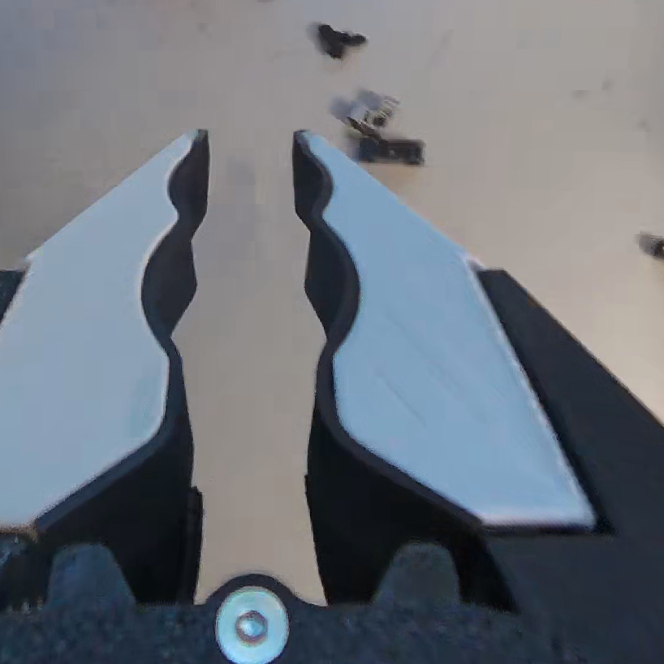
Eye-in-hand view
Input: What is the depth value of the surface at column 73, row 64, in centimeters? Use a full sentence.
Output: The surface at column 73, row 64 appears at a camera distance of 21.2cm.
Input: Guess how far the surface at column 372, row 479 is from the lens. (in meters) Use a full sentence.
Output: Measured from the camera, the surface at column 372, row 479 is 0.074m away.
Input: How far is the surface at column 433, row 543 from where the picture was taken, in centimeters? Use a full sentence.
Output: The surface at column 433, row 543 is at a depth of 7.2cm.
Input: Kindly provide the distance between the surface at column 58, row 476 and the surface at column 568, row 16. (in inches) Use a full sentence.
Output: Measured in 3D, the distance from the surface at column 58, row 476 to the surface at column 568, row 16 is 10.1in.
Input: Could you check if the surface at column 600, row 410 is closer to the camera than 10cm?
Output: Yes
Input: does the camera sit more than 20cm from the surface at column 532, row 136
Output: Yes
